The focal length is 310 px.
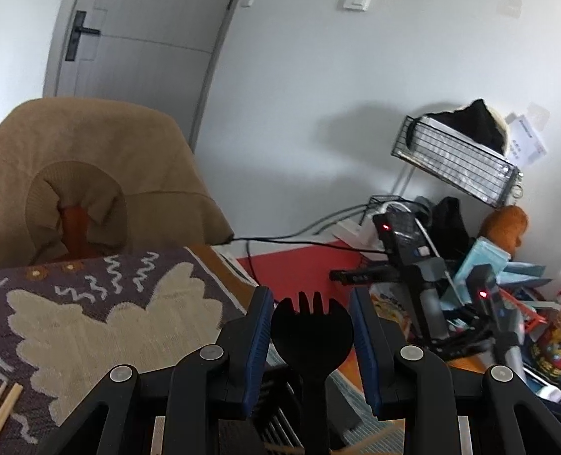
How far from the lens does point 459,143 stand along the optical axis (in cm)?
49.0

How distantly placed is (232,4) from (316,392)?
1736mm

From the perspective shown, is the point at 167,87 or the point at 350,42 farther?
the point at 167,87

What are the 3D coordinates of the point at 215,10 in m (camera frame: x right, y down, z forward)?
(-0.364, -1.112, 1.265)

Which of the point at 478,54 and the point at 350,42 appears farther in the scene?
the point at 350,42

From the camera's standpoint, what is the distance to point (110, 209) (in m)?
0.491

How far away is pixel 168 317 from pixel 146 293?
0.045 m

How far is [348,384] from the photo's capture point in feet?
1.008

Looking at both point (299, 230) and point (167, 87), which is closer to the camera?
point (299, 230)

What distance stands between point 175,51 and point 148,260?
1333 mm

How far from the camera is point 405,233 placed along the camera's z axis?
42.9cm

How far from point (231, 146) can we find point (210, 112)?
303mm

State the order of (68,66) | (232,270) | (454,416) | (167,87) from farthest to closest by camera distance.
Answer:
(167,87) > (68,66) > (232,270) > (454,416)

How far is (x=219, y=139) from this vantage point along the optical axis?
1448mm

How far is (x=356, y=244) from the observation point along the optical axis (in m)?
0.614

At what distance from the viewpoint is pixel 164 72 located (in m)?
1.329

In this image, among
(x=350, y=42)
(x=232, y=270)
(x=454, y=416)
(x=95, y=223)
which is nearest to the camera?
(x=454, y=416)

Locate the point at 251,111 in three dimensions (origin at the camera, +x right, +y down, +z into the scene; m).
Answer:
(-0.129, -0.490, 1.230)

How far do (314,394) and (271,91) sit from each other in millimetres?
1192

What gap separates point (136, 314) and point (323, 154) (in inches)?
30.95

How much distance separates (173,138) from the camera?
0.511m

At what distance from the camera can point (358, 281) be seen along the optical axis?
424mm

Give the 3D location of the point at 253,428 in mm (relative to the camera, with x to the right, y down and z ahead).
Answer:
(-16, 103, 133)
